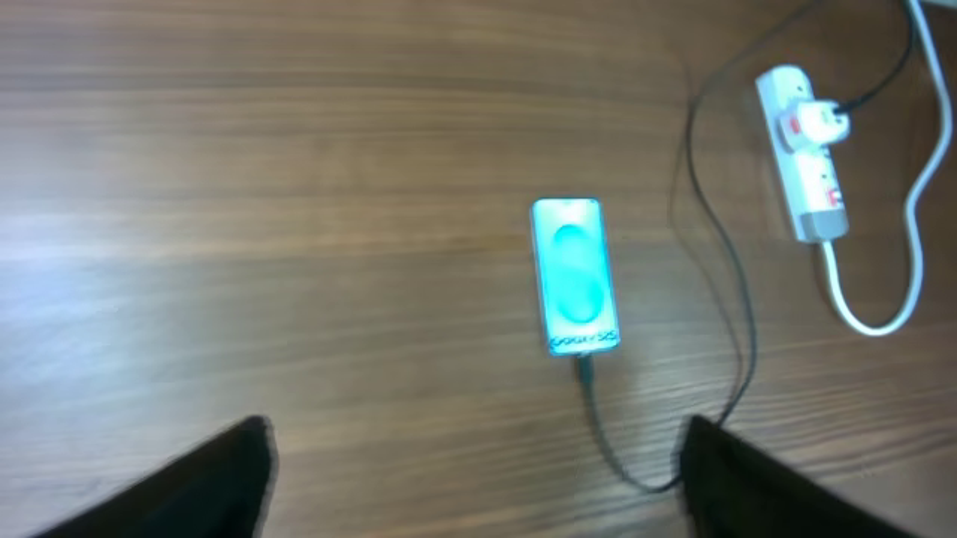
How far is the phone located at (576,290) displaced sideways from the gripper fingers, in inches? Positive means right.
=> +3.5
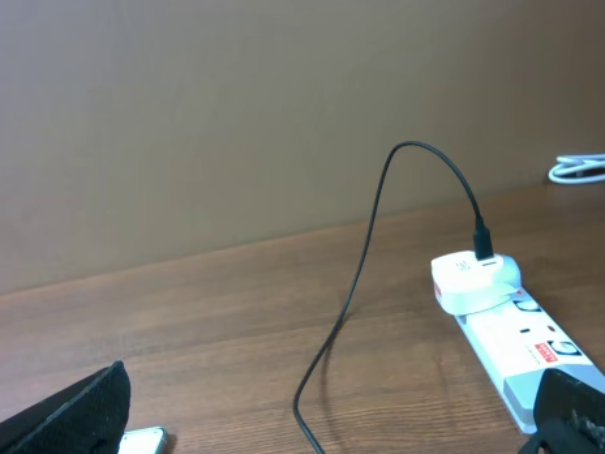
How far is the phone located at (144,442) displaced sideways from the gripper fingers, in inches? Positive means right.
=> -5.8
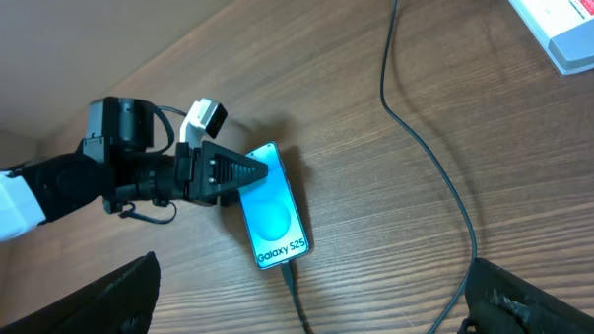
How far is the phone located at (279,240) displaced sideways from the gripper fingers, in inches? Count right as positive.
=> -1.5
